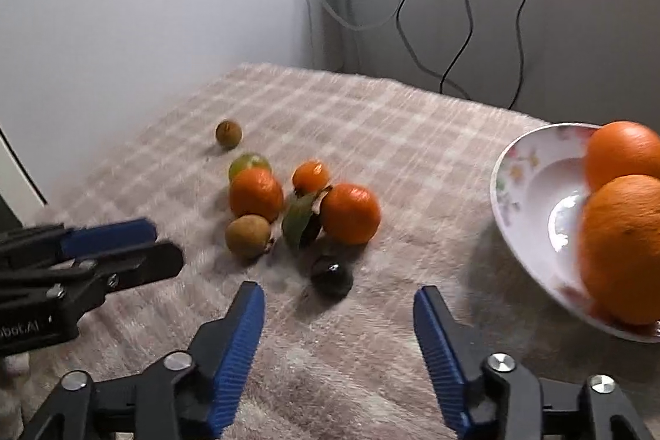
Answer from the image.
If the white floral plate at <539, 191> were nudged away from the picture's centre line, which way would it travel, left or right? Right
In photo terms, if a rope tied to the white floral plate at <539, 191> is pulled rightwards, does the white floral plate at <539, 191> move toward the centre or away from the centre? Away from the centre
